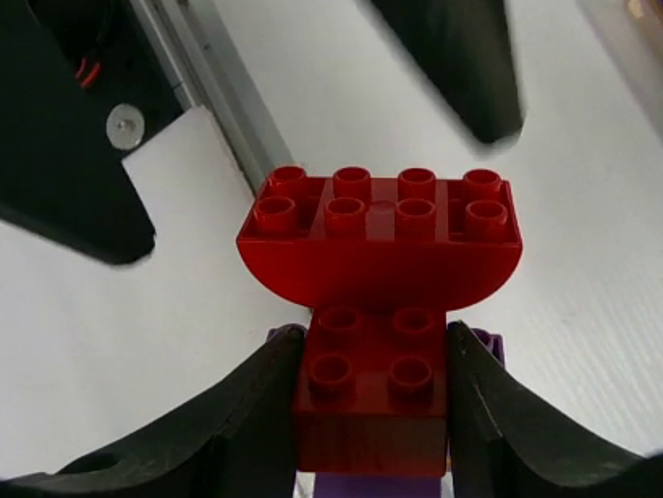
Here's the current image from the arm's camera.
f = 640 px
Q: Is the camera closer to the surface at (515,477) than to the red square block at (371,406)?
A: yep
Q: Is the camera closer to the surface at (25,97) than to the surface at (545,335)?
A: yep
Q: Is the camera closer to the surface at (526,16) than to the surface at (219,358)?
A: yep
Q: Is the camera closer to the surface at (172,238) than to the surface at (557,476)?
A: nope
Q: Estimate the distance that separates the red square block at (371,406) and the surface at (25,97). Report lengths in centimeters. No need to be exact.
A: 10
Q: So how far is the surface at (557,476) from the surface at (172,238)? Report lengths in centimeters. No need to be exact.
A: 38
